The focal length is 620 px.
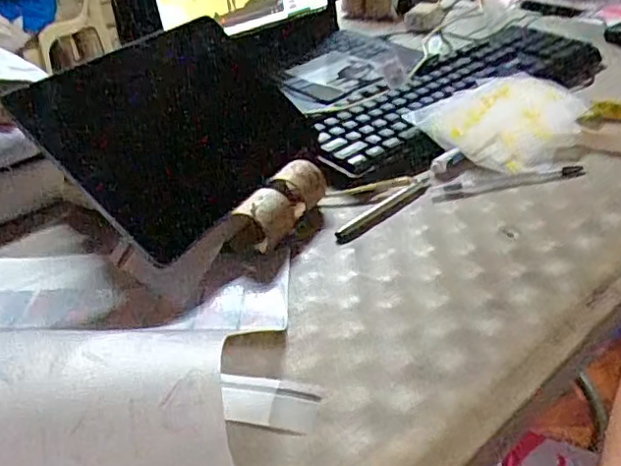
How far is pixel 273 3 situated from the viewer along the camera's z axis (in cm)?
91.1

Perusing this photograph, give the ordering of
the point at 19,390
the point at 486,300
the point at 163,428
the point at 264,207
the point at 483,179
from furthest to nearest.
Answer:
the point at 483,179 → the point at 264,207 → the point at 486,300 → the point at 19,390 → the point at 163,428

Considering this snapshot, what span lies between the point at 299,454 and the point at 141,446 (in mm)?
99

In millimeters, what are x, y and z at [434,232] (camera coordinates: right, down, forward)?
(108, 0, 533)

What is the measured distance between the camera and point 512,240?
0.510m

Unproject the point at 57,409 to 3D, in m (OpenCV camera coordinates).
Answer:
(-0.124, 0.086, 0.301)

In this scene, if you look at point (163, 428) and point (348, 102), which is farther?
point (348, 102)

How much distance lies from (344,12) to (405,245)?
65.8 centimetres

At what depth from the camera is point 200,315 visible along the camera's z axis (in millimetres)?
441

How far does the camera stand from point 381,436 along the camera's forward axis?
0.348 metres

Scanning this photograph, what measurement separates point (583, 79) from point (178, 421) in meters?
0.704

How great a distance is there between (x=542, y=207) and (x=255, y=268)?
0.260 meters

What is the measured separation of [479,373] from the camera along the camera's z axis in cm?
38.3

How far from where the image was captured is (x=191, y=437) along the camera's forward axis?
0.882 feet

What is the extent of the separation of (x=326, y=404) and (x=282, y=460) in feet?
0.152

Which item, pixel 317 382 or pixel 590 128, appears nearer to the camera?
pixel 317 382

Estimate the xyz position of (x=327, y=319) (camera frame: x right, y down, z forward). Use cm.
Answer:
(1.2, 6.2, 44.2)

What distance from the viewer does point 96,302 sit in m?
0.464

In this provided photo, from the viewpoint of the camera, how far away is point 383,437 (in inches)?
13.67

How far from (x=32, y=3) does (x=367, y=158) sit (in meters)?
2.389

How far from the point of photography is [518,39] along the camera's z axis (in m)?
0.842

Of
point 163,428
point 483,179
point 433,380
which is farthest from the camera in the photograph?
point 483,179

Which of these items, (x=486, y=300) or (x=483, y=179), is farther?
(x=483, y=179)
